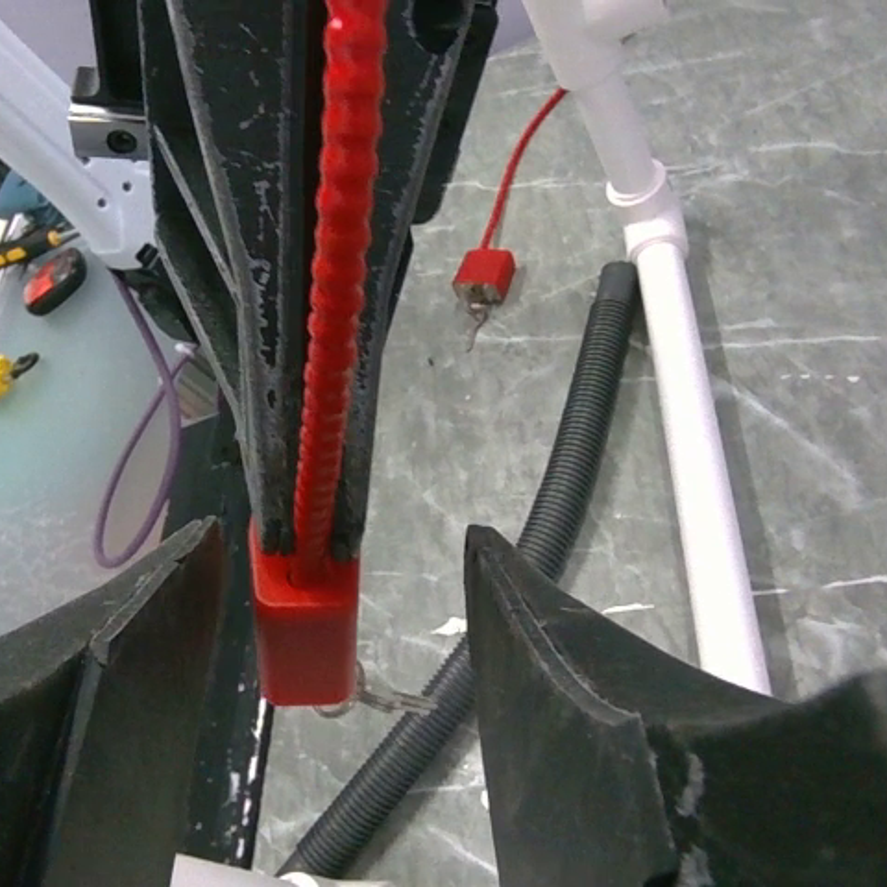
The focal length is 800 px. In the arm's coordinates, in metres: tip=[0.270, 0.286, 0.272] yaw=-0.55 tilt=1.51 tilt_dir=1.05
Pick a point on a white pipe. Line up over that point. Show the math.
White pipe: pixel (701, 488)
Going straight down, the gripper lands at: (677, 806)
Gap right in the picture ≈ 0.044 m
Gap up in the picture ≈ 0.125 m
Picture right, in the arm's axes = (cos(yaw), sin(yaw)) = (cos(-0.55), sin(-0.55)) = (0.853, -0.523)
Picture up, in the arm's axes = (-sin(yaw), cos(yaw)) = (0.523, 0.853)
Move = gap right × picture right + gap up × picture up = 0.044 × (0.853, -0.523) + 0.125 × (0.523, 0.853) = (0.103, 0.084) m
Goal = tip + move = (0.270, 0.286) + (0.103, 0.084) = (0.373, 0.370) m
Distance to move = √(0.103² + 0.084²) = 0.133 m
Already lined up (within 0.02 m)? 0.133 ≥ 0.02, so no
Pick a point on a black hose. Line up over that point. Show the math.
Black hose: pixel (326, 850)
Going straight down, the gripper lands at: (677, 806)
Gap right in the picture ≈ -0.161 m
Gap up in the picture ≈ -0.006 m
Picture right, in the arm's axes = (cos(yaw), sin(yaw)) = (cos(-0.55), sin(-0.55)) = (0.853, -0.523)
Picture up, in the arm's axes = (-sin(yaw), cos(yaw)) = (0.523, 0.853)
Move = gap right × picture right + gap up × picture up = -0.161 × (0.853, -0.523) + (-0.006) × (0.523, 0.853) = (-0.140, 0.079) m
Goal = tip + move = (0.270, 0.286) + (-0.140, 0.079) = (0.130, 0.365) m
Distance to move = √((-0.140)² + 0.079²) = 0.161 m
Already lined up (within 0.02 m)? 0.161 ≥ 0.02, so no
